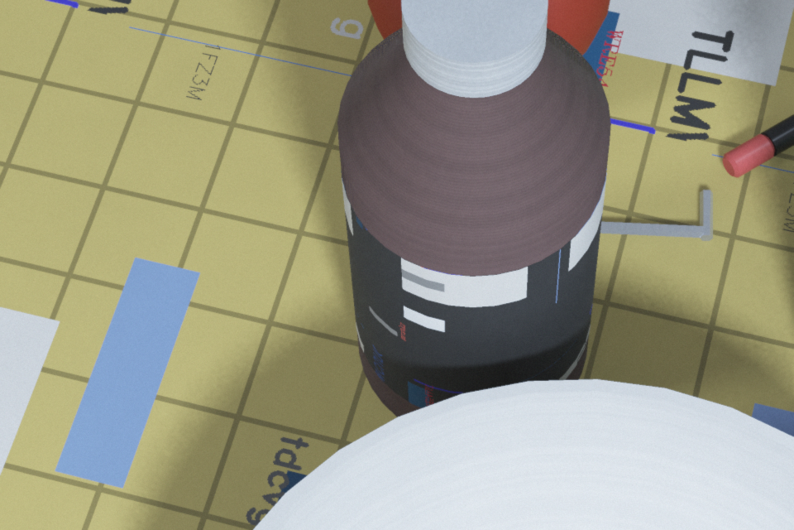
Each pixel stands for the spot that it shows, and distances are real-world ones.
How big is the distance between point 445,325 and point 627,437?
0.053 metres

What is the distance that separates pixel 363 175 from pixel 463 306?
1.68 inches

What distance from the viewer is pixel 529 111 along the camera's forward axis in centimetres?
46.8

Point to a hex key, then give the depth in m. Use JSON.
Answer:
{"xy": [670, 229], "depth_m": 0.599}

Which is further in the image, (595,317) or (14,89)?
(14,89)

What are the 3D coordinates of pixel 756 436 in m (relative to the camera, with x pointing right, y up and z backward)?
(0.083, -0.040, -0.513)

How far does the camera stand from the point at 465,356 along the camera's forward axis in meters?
0.530

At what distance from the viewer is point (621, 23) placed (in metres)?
0.635

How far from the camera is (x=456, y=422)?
52.2 cm

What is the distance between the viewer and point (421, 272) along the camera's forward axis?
1.633 ft

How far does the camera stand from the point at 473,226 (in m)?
0.478

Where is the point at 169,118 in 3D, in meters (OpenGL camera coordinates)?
(-0.064, 0.041, -0.624)

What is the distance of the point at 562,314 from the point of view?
52.8 cm

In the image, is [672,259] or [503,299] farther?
[672,259]

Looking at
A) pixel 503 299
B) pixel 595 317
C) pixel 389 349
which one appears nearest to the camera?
pixel 503 299

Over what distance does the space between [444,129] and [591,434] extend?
10.1 centimetres

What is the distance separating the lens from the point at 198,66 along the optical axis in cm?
63.2

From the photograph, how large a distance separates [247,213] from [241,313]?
0.031 metres
